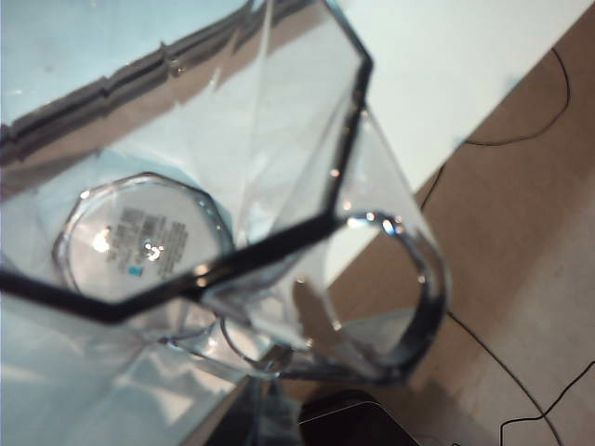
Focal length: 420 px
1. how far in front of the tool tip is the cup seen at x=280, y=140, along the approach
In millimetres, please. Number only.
114
